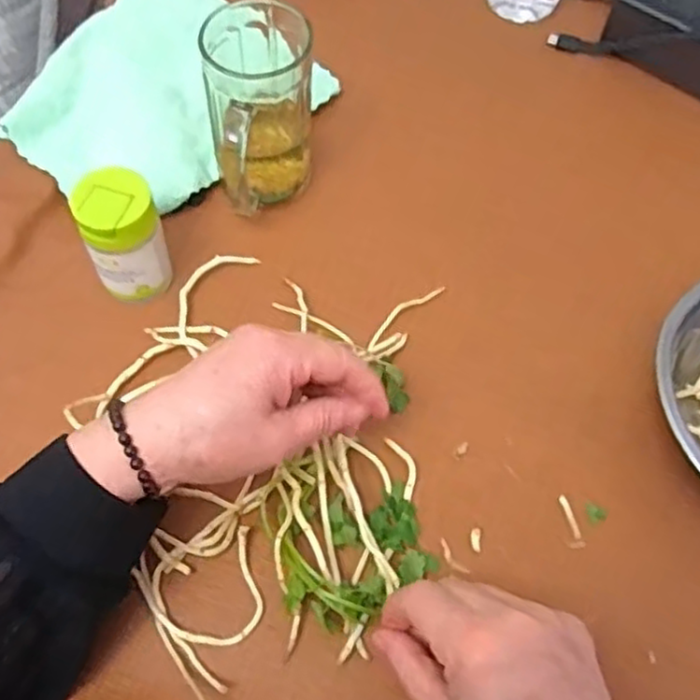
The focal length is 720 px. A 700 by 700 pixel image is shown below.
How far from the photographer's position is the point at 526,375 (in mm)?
475

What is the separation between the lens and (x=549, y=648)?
0.30 metres

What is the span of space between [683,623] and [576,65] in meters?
0.45

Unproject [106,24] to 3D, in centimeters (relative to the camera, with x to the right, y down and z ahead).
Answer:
(-21.0, -27.7, 61.3)

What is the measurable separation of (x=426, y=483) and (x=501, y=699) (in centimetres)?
15.7

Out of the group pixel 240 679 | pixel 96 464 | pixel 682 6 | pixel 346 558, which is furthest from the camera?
pixel 682 6

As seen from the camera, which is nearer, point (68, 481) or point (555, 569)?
point (68, 481)

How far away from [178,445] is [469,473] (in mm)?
195

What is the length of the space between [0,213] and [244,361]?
11.38 inches

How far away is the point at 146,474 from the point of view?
0.31m

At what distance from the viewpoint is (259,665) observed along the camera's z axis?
1.212ft

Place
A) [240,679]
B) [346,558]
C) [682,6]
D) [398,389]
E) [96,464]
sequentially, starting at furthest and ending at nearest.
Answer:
[682,6] > [398,389] > [346,558] > [240,679] > [96,464]

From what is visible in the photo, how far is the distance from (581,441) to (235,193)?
275mm

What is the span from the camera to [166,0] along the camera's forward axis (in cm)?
62.2

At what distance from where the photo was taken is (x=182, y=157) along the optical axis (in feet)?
1.72

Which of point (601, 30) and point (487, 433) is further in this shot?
point (601, 30)

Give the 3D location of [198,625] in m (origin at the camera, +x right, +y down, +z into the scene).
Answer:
(-0.083, 0.151, 0.379)

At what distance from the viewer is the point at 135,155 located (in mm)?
534

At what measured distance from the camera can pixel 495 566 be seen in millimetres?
407

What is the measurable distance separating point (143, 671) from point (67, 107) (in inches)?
16.85

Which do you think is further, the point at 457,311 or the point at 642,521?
the point at 457,311

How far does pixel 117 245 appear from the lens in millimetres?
433

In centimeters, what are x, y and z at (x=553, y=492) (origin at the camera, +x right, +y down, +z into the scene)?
(11.9, 8.5, 43.1)
